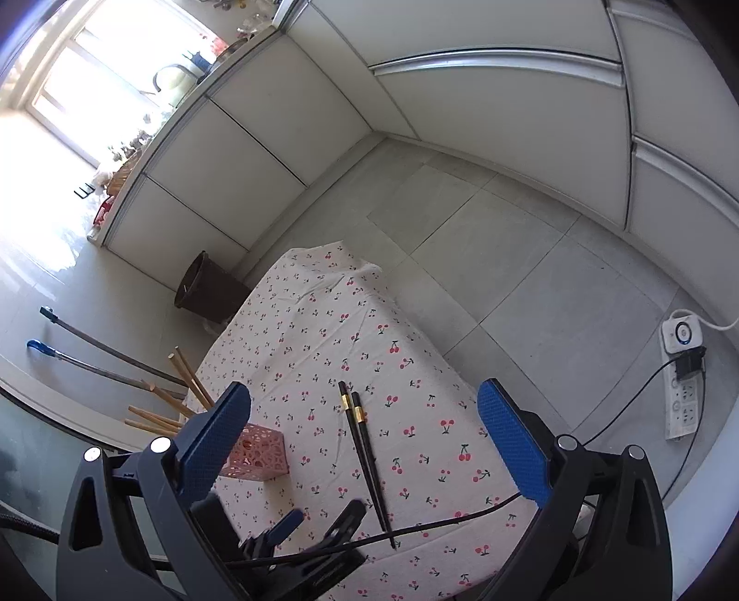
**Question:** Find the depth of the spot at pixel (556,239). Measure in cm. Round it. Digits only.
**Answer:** 52

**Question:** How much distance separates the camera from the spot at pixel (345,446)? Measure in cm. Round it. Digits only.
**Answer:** 31

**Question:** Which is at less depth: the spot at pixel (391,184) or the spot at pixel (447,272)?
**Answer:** spot at pixel (447,272)

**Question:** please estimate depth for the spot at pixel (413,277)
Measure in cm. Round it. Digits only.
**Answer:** 72

